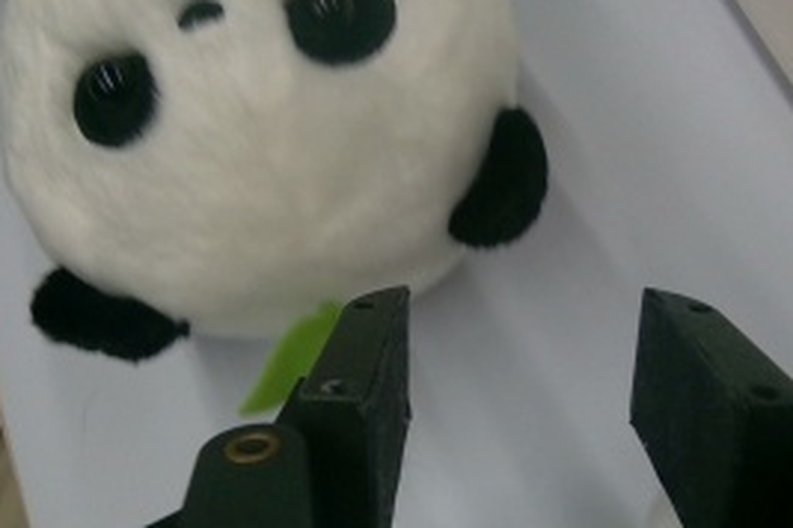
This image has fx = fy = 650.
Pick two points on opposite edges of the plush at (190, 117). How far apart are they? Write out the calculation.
Actual size ~ 12.5 cm
Opposite edges: (6, 160), (515, 42)
Size in the image = sqrt((515 - 6)**2 + (160 - 42)**2) = 522 px
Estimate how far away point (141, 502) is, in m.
0.20
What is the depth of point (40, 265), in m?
0.23
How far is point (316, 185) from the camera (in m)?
0.14
